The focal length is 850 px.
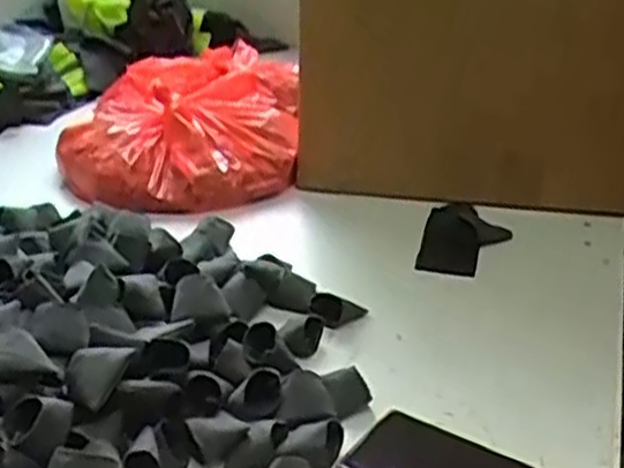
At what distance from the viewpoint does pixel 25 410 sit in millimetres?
497

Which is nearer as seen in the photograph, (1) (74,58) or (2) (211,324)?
(2) (211,324)

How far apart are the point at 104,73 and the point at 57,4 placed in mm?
167

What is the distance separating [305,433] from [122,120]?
521 millimetres

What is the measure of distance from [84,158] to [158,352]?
0.393 meters

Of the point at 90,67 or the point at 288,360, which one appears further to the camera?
the point at 90,67

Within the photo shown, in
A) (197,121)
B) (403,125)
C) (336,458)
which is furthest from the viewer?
(403,125)

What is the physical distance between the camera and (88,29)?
4.127 feet

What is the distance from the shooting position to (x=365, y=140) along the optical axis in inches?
49.97

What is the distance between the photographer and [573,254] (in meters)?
0.801

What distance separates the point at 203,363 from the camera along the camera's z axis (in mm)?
614

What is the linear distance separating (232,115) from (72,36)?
0.454 meters

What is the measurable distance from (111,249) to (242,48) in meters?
0.568

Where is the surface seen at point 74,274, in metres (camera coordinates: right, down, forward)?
(-0.184, 0.032, 0.667)

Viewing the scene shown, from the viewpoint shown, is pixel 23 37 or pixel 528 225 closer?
pixel 528 225

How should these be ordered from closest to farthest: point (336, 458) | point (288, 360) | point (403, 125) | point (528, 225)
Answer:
point (336, 458) → point (288, 360) → point (528, 225) → point (403, 125)

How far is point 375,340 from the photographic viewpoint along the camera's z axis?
0.680 meters

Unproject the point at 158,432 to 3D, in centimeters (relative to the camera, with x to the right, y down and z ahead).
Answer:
(-9.5, 12.3, 53.1)

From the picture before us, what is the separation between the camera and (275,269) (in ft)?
2.361

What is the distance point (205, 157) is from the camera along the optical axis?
2.902 feet

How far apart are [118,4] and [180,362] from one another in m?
0.796

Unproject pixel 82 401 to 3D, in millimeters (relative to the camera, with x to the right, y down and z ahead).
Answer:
(-140, 102, 524)

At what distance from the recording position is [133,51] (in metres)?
1.231
